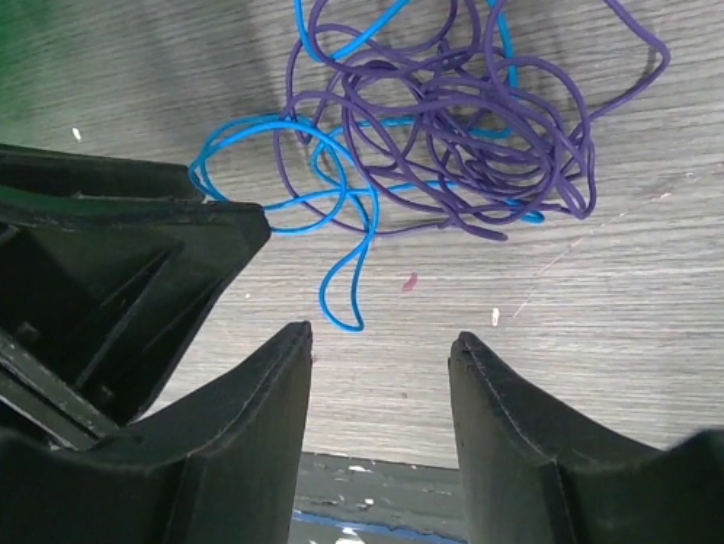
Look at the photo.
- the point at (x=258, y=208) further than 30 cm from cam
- no
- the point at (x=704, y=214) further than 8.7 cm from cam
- yes
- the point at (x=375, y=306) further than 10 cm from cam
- yes
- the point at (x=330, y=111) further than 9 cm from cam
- yes
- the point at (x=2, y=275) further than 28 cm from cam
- no
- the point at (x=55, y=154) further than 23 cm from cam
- no
